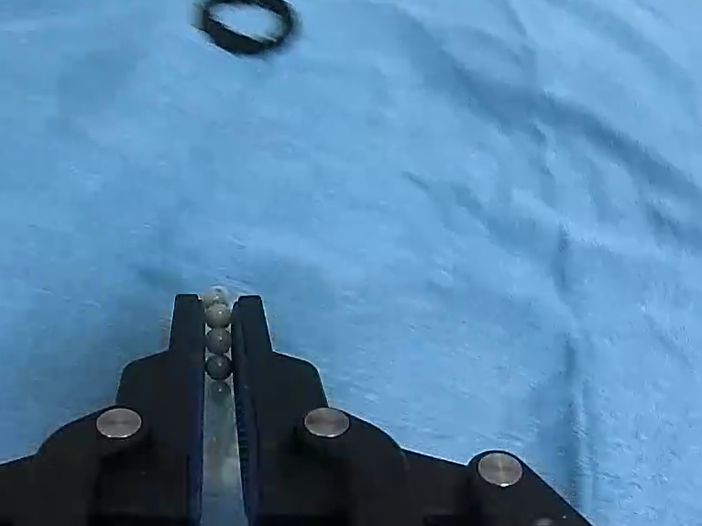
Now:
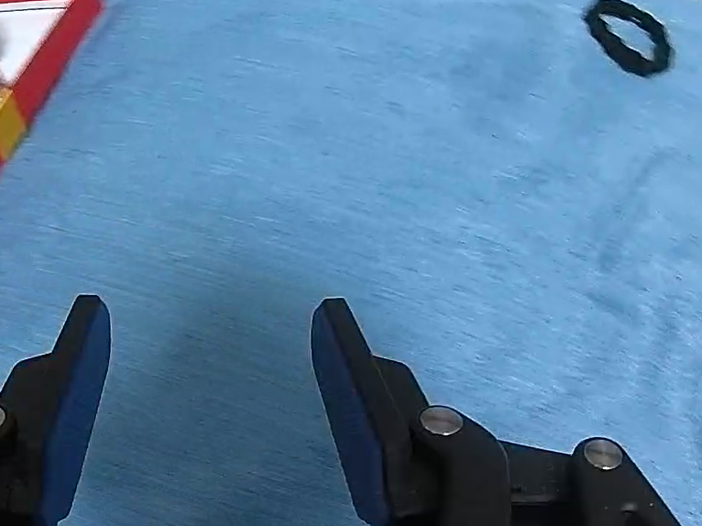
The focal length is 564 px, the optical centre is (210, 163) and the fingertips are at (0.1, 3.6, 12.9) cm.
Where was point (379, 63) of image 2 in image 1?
out of view
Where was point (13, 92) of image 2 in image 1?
out of view
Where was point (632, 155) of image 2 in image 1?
[214, 133]
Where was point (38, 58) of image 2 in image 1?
out of view
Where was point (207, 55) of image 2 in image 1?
out of view
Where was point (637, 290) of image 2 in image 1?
[185, 260]
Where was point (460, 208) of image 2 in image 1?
[26, 204]
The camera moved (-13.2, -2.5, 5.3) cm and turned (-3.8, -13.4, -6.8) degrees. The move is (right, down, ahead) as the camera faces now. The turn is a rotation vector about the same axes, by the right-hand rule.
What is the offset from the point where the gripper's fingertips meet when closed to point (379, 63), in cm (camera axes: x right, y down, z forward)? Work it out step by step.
Match in image 1: out of view, so can't triangulate
Depth by eye: about 28.3 cm
Right of the camera: about 8.9 cm
Down from the camera: about -5.2 cm
Offset = (right, down, depth) - fingertips = (8.9, -5.2, 28.3) - (0.1, 3.6, 12.9) = (8.8, -8.8, 15.4) cm
Between the fingers? no
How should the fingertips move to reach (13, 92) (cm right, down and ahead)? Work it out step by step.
Match in image 1: out of view, so can't triangulate
Depth by eye: about 29.0 cm
Right of the camera: about -10.7 cm
Down from the camera: about -3.9 cm
Offset = (right, down, depth) - fingertips = (-10.7, -3.9, 29.0) - (0.1, 3.6, 12.9) = (-10.8, -7.5, 16.1) cm
Between the fingers? no
